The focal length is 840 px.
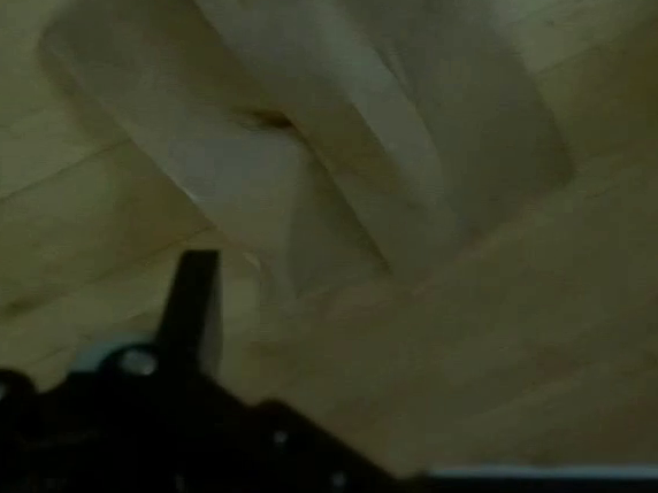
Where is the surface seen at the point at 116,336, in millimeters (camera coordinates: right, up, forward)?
(-83, -35, 328)

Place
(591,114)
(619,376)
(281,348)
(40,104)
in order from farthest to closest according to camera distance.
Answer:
1. (619,376)
2. (281,348)
3. (591,114)
4. (40,104)

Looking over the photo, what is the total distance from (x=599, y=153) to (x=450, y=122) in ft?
0.222

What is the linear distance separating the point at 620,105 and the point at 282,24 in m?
0.137

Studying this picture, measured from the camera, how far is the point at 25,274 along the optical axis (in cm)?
30.1

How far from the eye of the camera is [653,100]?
0.324m

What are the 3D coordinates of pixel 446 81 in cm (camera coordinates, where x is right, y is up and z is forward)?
(4.1, 5.8, 29.5)

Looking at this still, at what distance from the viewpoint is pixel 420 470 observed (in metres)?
0.423

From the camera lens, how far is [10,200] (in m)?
0.282

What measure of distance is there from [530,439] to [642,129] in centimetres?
17.4

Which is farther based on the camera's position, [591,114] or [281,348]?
[281,348]

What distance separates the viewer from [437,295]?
0.357 metres

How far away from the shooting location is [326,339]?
0.356 m

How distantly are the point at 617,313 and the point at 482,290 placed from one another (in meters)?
0.072

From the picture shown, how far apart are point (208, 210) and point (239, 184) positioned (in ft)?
0.048

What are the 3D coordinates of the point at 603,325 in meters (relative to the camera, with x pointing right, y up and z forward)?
(0.124, -0.035, 0.393)

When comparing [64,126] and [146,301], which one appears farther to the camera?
[146,301]

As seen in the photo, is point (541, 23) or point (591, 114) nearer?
point (541, 23)

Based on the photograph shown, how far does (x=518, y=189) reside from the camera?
334 mm

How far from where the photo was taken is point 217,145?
286 millimetres

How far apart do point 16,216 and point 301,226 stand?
0.334ft

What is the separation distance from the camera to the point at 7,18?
0.245m

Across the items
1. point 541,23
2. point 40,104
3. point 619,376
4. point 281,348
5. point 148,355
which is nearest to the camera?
point 148,355
